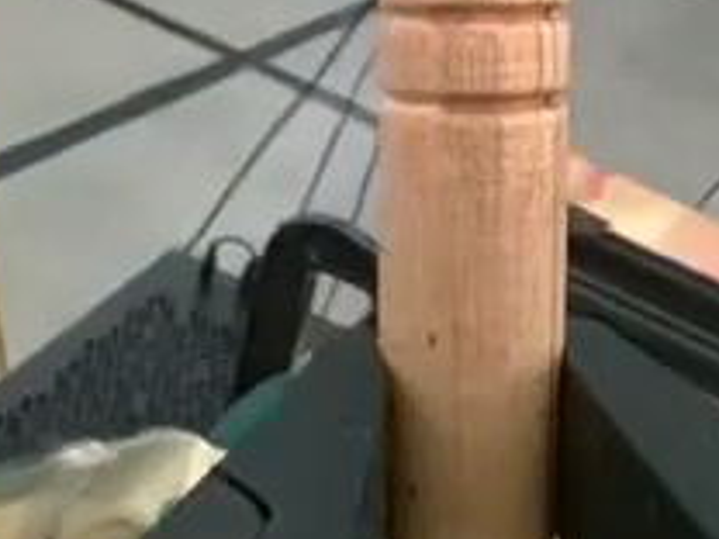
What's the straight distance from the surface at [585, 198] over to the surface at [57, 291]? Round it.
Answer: 1.4 m
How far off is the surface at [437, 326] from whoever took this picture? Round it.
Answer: 0.1 m
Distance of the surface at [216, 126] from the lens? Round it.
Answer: 2.5 m
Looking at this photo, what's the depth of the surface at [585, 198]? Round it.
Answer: 0.6 m
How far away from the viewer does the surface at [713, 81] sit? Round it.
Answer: 3.3 m
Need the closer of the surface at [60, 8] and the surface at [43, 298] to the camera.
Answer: the surface at [43, 298]
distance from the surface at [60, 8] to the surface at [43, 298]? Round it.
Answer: 1.2 m
